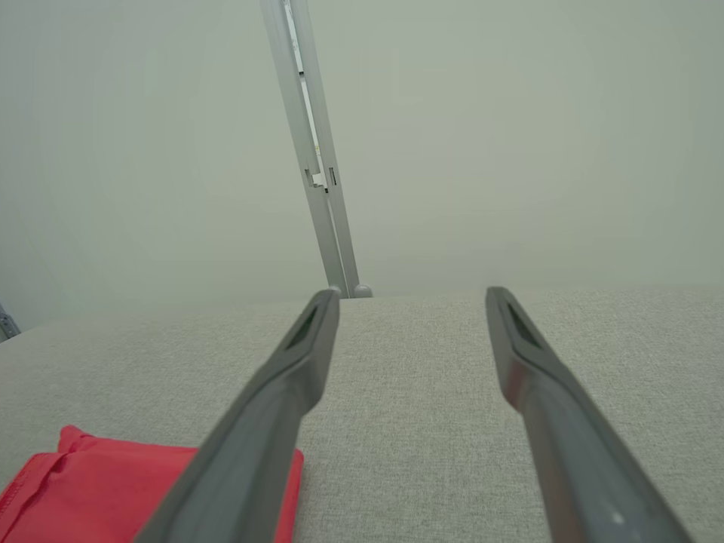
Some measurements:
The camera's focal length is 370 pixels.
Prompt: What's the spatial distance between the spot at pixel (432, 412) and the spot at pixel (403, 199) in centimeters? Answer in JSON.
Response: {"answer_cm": 53.0}

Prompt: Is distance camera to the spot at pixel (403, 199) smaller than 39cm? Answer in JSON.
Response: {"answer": false}

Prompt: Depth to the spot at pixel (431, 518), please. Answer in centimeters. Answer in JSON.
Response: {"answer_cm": 22.4}

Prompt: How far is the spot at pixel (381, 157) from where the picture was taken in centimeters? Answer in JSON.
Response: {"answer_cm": 73.1}

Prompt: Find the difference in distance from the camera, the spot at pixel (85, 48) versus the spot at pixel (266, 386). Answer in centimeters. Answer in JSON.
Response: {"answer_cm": 69.2}

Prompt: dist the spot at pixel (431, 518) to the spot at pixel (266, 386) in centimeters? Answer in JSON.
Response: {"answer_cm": 20.3}

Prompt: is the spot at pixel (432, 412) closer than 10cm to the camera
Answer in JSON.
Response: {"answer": false}

